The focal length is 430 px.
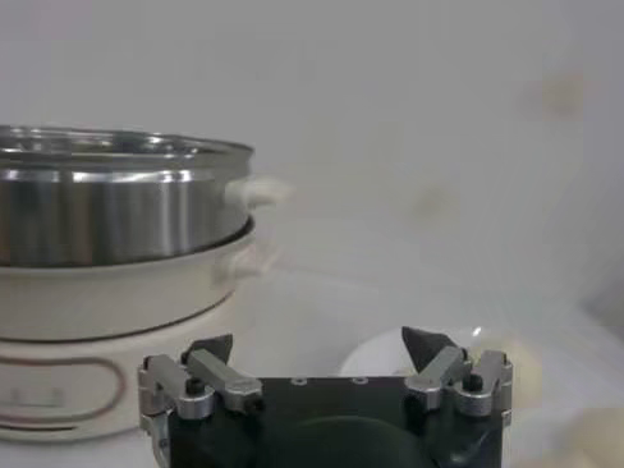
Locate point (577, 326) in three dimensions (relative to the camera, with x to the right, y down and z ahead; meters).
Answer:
(0.402, 0.141, 0.647)

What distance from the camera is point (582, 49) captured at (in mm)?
574

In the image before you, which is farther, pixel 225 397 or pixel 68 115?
pixel 68 115

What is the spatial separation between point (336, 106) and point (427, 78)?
0.132m

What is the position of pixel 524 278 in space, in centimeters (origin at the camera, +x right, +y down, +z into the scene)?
(31.7, 6.6, 63.8)

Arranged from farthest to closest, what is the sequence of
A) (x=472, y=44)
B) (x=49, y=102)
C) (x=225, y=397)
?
(x=49, y=102)
(x=472, y=44)
(x=225, y=397)

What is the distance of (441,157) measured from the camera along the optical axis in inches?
24.34

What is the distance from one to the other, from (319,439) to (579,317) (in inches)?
25.75

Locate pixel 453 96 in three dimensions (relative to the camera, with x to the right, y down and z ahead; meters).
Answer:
(0.198, -0.193, 0.601)

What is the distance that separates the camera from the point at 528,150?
0.604m

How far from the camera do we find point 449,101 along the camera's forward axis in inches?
23.74

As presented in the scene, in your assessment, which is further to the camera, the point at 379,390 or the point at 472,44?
the point at 472,44

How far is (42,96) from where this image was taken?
70.5 centimetres

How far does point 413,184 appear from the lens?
630 mm

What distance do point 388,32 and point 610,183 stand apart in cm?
37.7

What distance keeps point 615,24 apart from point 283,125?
46.2 cm

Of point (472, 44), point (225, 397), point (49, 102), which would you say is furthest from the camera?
point (49, 102)

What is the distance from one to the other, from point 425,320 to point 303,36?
0.463m

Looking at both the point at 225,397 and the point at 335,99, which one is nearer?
the point at 225,397

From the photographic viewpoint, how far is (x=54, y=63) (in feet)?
2.266

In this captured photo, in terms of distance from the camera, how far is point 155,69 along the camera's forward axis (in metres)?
0.674

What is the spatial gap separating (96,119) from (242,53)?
277mm

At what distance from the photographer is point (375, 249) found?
0.653m
